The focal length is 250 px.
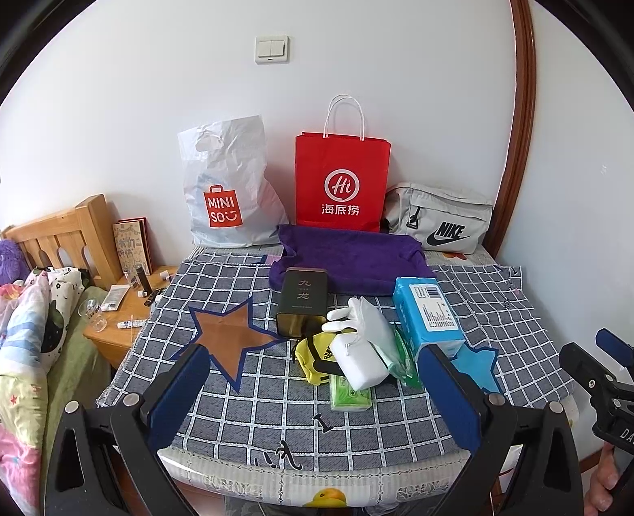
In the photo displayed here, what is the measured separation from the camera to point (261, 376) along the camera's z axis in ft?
1.09

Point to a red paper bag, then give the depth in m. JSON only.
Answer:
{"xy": [341, 184], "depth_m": 0.591}

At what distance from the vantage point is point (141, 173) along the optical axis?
0.65 meters

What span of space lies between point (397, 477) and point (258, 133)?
0.64 metres

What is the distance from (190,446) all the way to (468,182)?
96.9 cm

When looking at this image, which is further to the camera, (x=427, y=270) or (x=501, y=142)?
(x=501, y=142)

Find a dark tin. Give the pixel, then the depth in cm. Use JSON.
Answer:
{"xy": [303, 301], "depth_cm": 38.9}

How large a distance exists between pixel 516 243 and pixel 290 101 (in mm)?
856

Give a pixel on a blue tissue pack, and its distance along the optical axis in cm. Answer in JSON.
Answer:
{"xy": [426, 311], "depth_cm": 38.7}

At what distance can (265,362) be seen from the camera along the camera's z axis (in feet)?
1.16

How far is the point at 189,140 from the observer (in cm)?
46.1

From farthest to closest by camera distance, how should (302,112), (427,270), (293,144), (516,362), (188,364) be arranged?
(293,144), (302,112), (427,270), (516,362), (188,364)

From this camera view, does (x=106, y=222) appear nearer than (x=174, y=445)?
No

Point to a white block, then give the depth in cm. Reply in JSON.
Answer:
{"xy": [359, 362], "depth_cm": 29.9}

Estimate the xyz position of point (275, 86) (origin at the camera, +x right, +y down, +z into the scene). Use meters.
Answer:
(-0.110, -0.463, 0.548)

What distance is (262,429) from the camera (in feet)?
0.87

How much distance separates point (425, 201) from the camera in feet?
2.02

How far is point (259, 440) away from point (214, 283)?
1.134 ft

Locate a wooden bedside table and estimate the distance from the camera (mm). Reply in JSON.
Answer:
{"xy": [120, 317], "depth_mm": 592}

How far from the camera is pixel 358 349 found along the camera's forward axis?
31.4 cm

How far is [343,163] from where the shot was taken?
0.56 meters

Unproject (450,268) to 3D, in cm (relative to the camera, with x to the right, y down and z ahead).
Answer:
(35.7, 2.3, 59.7)

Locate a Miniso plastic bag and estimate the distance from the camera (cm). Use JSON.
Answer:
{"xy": [230, 188], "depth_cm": 49.8}
